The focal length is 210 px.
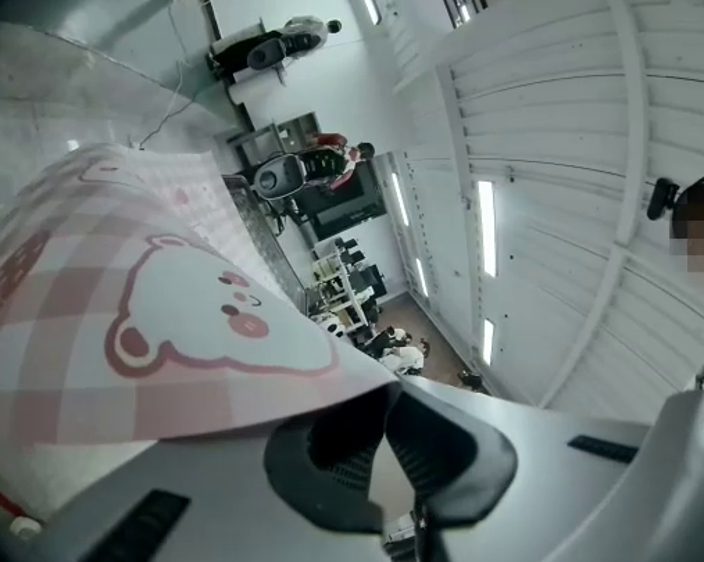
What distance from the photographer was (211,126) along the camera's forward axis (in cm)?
175.7

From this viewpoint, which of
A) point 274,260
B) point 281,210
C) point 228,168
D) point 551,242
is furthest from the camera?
point 281,210

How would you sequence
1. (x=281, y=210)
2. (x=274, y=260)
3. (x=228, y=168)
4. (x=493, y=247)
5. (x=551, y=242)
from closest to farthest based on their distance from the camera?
(x=274, y=260) < (x=551, y=242) < (x=493, y=247) < (x=228, y=168) < (x=281, y=210)

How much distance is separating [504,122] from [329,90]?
248.6cm

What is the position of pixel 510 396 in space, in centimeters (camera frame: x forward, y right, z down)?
(311.3, 301.1, 230.7)

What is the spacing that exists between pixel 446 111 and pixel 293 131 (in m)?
2.200

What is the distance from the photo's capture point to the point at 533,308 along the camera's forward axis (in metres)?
2.103

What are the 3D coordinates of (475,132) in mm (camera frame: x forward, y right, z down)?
(1868, 1397, -1754)

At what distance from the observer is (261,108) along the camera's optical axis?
8.176 ft

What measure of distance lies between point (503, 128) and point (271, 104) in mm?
3079

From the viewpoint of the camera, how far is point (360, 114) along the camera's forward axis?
2.776 m

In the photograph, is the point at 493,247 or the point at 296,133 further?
the point at 296,133

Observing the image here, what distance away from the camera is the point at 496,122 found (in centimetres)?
153.1

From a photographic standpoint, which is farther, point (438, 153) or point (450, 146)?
point (438, 153)

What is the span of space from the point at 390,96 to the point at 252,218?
3.484 metres

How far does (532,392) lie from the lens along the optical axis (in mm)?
2552

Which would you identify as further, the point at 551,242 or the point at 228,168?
the point at 228,168

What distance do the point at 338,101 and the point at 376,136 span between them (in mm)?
835

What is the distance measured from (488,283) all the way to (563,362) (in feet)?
5.275

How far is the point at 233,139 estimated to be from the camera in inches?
99.04

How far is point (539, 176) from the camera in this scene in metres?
1.380

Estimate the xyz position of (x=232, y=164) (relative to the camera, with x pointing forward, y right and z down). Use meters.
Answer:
(2.668, -1.782, -1.674)

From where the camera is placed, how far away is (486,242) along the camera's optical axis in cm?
207.8
